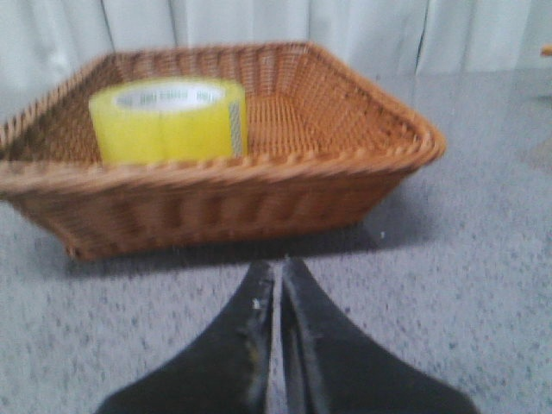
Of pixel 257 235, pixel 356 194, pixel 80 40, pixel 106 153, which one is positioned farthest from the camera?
pixel 80 40

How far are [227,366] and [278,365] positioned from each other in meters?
0.125

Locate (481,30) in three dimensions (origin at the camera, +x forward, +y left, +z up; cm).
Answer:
(63.7, -30.4, 23.6)

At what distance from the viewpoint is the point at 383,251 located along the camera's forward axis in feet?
0.796

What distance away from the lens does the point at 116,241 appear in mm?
224

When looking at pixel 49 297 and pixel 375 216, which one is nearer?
pixel 49 297

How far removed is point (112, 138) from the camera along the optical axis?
26.3cm

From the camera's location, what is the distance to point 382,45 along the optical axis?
0.595 m

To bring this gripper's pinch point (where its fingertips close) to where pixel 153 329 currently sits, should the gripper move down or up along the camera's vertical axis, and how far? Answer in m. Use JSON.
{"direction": "down", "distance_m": 0.030}

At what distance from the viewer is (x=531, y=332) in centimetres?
19.1

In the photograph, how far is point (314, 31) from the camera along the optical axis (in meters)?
0.597

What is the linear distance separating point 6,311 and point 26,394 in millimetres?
54

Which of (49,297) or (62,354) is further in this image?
(49,297)

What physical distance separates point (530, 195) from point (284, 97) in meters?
0.260

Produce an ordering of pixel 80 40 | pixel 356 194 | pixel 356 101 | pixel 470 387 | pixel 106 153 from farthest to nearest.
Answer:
pixel 80 40 > pixel 356 101 > pixel 106 153 > pixel 356 194 > pixel 470 387

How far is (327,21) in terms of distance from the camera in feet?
1.939

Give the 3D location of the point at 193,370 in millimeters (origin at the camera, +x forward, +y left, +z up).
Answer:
(61, 12, -26)

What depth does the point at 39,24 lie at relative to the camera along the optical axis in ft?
1.707

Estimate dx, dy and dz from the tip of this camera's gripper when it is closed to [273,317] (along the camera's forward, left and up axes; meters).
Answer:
(0.066, 0.001, -0.022)

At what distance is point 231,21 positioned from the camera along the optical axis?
555 millimetres

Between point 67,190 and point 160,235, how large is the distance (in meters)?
0.062

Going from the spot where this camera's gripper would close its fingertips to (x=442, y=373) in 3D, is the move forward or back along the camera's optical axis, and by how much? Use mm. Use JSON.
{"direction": "forward", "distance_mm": 56}

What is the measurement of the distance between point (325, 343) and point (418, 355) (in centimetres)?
12.8

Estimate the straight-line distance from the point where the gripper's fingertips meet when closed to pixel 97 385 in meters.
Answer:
0.097

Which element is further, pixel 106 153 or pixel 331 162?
pixel 106 153

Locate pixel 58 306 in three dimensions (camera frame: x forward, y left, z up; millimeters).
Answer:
(205, 104, -56)

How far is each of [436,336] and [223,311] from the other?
0.457ft
